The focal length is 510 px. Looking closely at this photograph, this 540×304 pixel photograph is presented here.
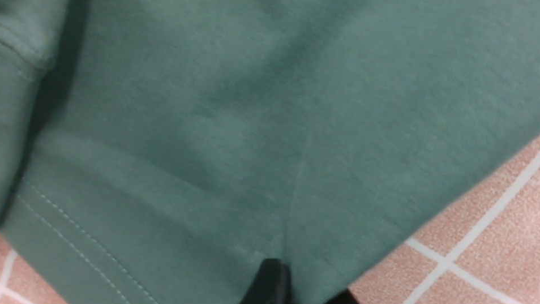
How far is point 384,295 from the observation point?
0.508 ft

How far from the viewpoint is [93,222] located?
13.9 centimetres

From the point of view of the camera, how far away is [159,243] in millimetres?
135

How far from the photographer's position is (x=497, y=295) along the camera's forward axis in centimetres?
14.9

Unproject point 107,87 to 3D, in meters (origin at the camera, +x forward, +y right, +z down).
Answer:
(0.131, -0.041, -0.016)

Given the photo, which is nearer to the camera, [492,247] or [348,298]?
[348,298]

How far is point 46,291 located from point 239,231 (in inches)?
3.36

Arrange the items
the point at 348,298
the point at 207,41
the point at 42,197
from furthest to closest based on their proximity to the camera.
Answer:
the point at 42,197, the point at 207,41, the point at 348,298

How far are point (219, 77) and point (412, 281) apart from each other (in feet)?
0.276

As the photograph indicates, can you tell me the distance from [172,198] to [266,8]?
53 mm

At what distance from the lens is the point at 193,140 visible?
12.7cm

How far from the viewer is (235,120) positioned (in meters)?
0.124

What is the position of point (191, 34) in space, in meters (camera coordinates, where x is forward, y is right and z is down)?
(0.122, -0.018, -0.027)

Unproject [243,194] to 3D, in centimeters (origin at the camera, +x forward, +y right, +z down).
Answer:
(12.6, -0.6, 1.1)

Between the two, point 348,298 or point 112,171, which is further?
point 112,171

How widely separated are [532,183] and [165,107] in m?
0.099

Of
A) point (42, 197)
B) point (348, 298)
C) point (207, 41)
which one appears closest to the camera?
point (348, 298)

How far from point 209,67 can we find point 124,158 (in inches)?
1.34

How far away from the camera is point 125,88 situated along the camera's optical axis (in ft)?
0.425

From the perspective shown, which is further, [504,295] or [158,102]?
[504,295]

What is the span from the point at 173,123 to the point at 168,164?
0.011 m

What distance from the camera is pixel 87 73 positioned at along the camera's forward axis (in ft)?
0.429

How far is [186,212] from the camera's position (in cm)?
13.1
